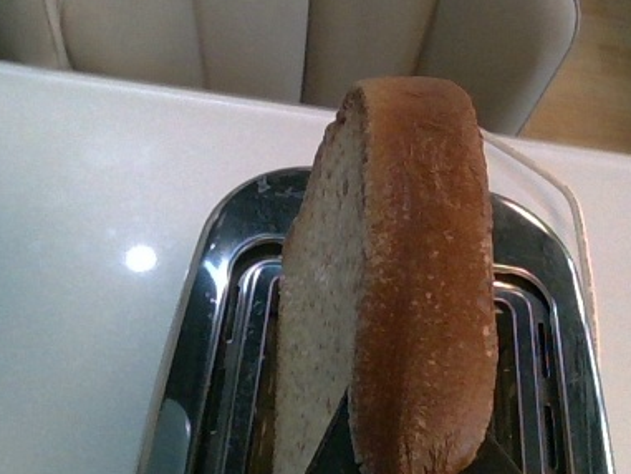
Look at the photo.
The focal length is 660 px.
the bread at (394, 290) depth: 8 centimeters.
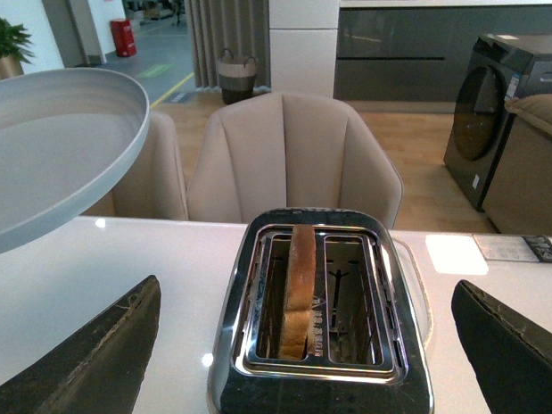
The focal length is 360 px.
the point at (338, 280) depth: 39 centimeters.
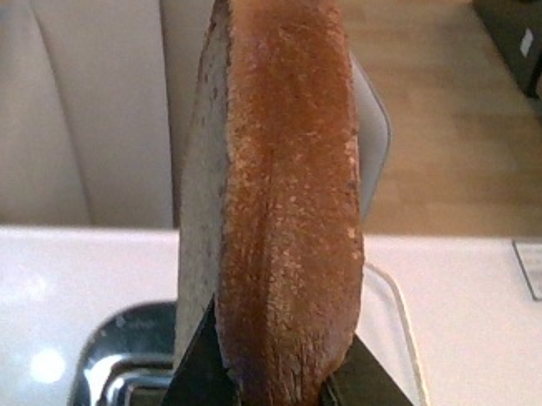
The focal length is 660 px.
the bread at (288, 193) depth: 8 centimeters.
